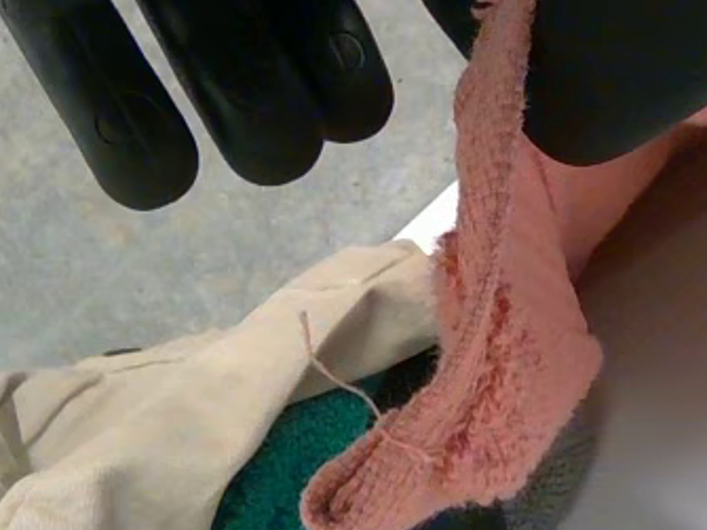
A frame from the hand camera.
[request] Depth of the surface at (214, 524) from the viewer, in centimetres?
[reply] Close to 21.8 centimetres.
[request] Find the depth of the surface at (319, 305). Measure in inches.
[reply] Roughly 10.1 inches.
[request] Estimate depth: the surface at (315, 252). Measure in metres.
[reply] It's roughly 0.630 metres from the lens.
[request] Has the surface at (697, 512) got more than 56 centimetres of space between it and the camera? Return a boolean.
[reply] False
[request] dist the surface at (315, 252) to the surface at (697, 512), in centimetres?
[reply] ~42.6 centimetres
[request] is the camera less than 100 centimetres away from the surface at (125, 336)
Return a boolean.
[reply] True
